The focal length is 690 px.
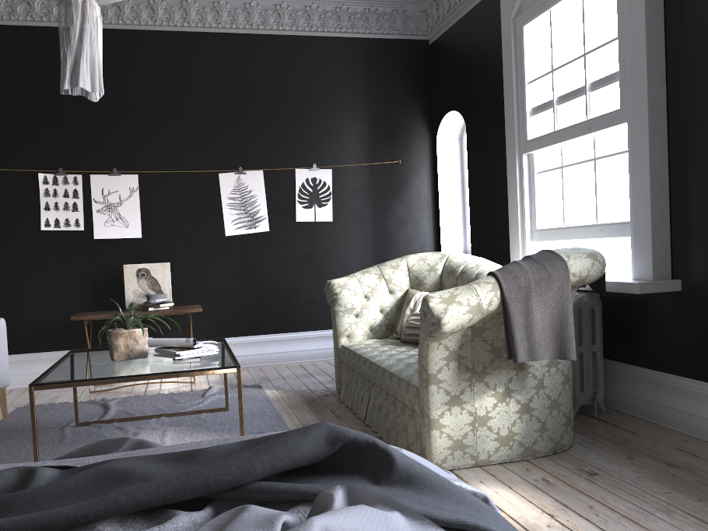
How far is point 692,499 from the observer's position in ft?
9.88

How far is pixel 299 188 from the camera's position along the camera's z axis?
24.6ft

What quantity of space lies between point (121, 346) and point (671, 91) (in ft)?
12.0

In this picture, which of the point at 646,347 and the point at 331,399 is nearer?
the point at 646,347

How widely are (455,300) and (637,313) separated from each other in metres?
1.75

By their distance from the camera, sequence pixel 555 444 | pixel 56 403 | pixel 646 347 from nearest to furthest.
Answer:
pixel 555 444 → pixel 646 347 → pixel 56 403

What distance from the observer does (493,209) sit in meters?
6.46

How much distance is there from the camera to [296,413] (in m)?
5.10

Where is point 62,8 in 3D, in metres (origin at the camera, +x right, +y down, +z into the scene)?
(-1.14, -1.01, 2.75)

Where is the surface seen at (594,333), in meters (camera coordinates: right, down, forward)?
(1.62, 0.46, 4.60)

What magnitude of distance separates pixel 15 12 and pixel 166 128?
1727mm

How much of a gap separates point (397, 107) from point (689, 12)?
413 centimetres

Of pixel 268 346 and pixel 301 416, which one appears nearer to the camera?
pixel 301 416

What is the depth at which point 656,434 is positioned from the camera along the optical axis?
4.05 metres

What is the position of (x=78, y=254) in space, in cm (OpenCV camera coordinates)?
(-276, -11, 697)

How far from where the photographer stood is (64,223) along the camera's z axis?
22.8ft

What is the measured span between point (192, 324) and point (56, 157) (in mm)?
2121

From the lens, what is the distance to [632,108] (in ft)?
13.8

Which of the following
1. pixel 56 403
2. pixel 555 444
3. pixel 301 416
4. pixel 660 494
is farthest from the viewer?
pixel 56 403

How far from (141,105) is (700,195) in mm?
5380

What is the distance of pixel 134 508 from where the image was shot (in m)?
1.24

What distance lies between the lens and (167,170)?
718cm

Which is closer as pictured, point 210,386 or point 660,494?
point 660,494
